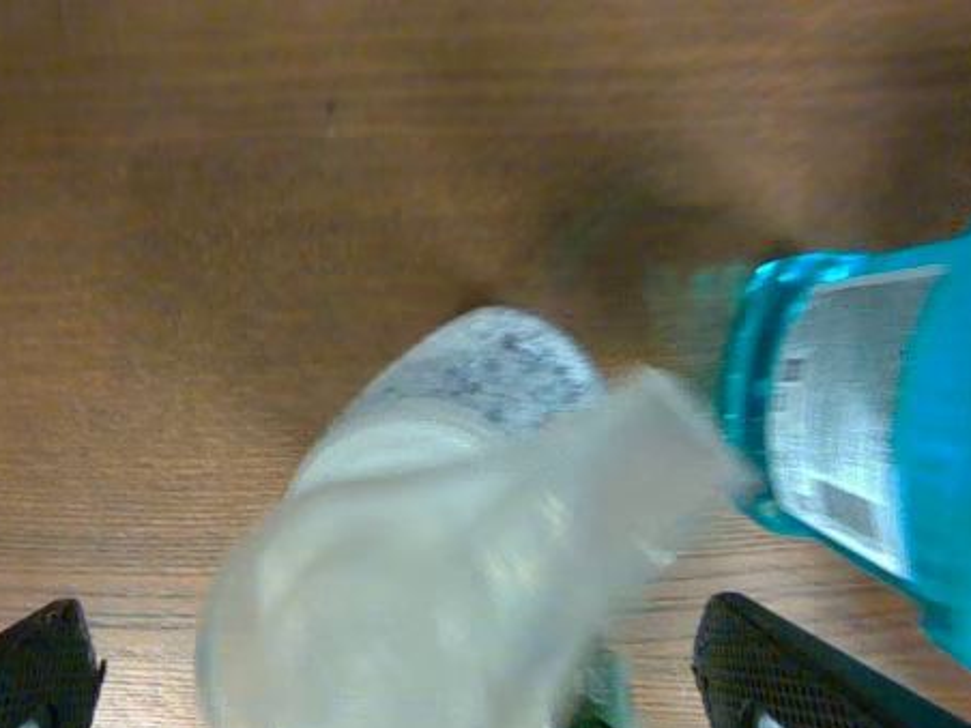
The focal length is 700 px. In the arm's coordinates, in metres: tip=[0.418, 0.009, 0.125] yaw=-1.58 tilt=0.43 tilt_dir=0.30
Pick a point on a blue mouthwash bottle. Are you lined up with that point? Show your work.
Blue mouthwash bottle: pixel (905, 396)
Where the gripper would land: (462, 471)
Gap right in the picture ≈ 0.083 m
Gap up in the picture ≈ 0.032 m
Picture right, in the arm's axes = (cos(yaw), sin(yaw)) = (cos(-1.58), sin(-1.58)) = (-0.009, -1.000)
Picture up, in the arm's axes = (-sin(yaw), cos(yaw)) = (1.000, -0.009)
Move = gap right · picture right + gap up · picture up = 0.083 · (-0.009, -1.000) + 0.032 · (1.000, -0.009) = (0.031, -0.083) m
Goal = tip + move = (0.418, 0.009) + (0.031, -0.083) = (0.449, -0.074) m
Length of the move = √(0.031² + (-0.083)²) = 0.089 m
Lined up (within 0.02 m)? 0.089 ≥ 0.02, so no
